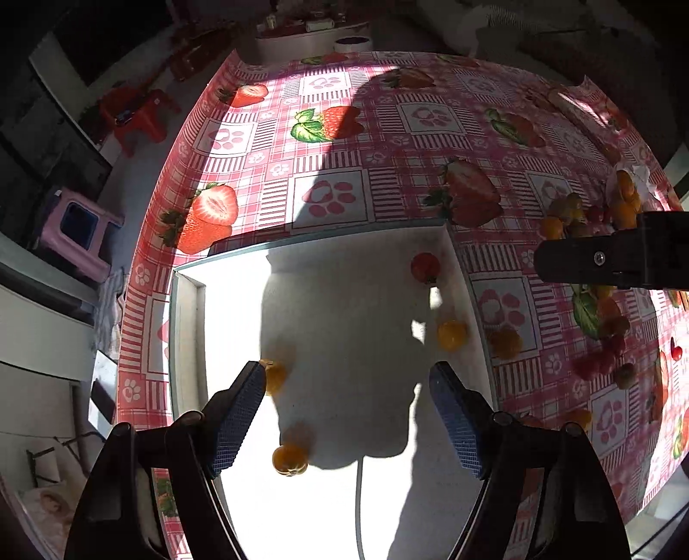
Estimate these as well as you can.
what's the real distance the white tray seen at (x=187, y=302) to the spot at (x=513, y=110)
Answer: About 18.7 inches.
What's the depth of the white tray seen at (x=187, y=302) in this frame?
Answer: Somewhere near 7.3 inches.
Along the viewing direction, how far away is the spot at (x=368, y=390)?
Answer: 6.7 inches from the camera.
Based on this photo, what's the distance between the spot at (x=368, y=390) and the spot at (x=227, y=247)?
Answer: 6.6 inches
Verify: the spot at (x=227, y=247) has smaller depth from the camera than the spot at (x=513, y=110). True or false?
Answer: True.
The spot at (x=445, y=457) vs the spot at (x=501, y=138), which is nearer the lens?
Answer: The spot at (x=445, y=457) is nearer the lens.
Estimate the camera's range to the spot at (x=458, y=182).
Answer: Depth: 8.8 inches.
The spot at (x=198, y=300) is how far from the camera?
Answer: It's 7.9 inches away.
